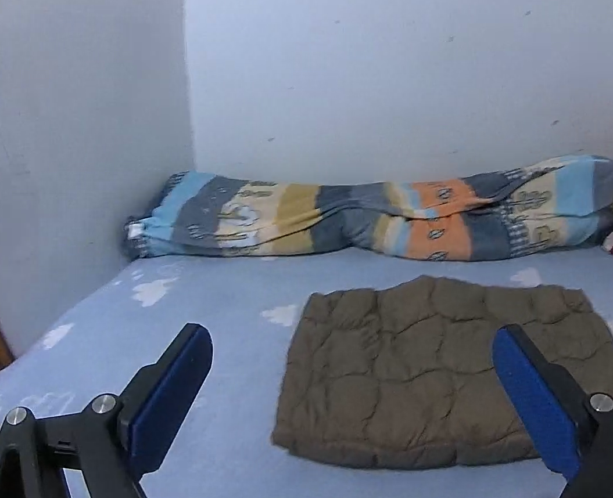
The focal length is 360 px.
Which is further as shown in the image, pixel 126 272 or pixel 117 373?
pixel 126 272

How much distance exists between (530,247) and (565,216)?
14.1 centimetres

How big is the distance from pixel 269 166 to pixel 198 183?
33.3 centimetres

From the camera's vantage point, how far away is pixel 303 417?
1.357 ft

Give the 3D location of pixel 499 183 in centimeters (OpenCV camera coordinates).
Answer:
(58.6, -19.8, 96.7)

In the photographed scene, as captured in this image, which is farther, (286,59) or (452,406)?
(286,59)

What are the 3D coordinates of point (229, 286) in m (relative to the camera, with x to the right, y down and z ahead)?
(-0.193, 0.094, 0.881)

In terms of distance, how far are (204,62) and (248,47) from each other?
205 mm

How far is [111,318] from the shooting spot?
76.8 centimetres

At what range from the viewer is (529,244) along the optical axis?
0.832 meters

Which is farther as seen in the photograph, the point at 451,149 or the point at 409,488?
the point at 451,149

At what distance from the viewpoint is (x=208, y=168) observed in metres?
1.505

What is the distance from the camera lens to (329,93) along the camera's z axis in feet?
4.144

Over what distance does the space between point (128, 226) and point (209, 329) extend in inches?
20.41

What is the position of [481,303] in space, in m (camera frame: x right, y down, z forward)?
(0.270, 0.088, 0.505)

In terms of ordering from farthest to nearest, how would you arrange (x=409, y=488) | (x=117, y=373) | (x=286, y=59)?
(x=286, y=59) → (x=117, y=373) → (x=409, y=488)

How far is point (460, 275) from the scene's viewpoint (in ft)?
2.678

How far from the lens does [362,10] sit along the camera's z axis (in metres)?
1.096

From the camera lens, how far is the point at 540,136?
1.133 m

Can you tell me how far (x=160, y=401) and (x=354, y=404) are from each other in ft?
1.258

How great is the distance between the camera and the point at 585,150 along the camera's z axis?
1097 millimetres

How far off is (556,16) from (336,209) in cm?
116.6

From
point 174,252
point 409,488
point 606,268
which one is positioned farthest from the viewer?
point 174,252
